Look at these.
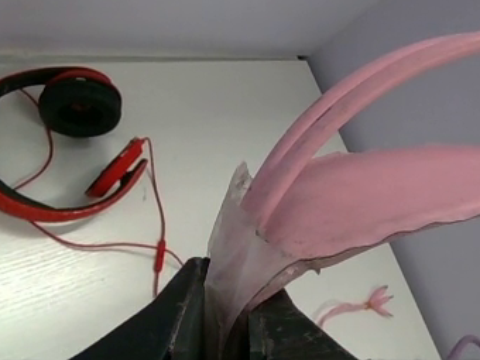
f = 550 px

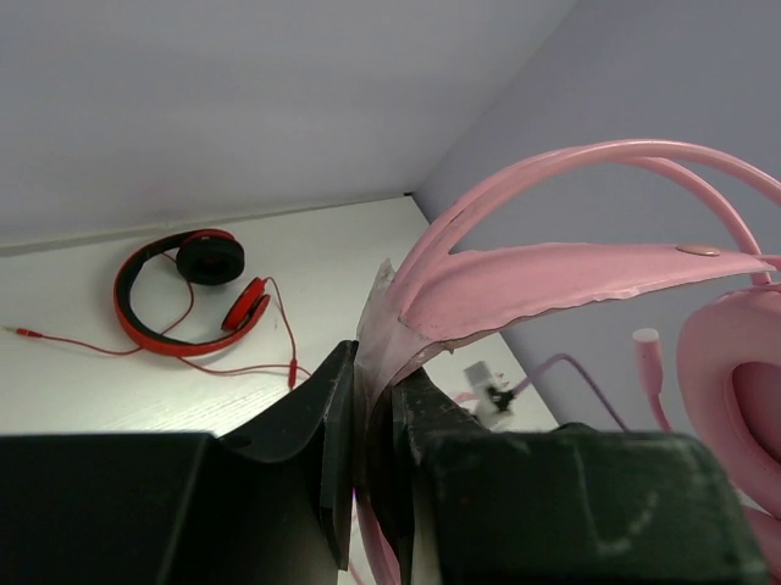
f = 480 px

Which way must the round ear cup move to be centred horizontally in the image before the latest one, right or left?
Right.
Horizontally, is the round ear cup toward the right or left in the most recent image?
Left.
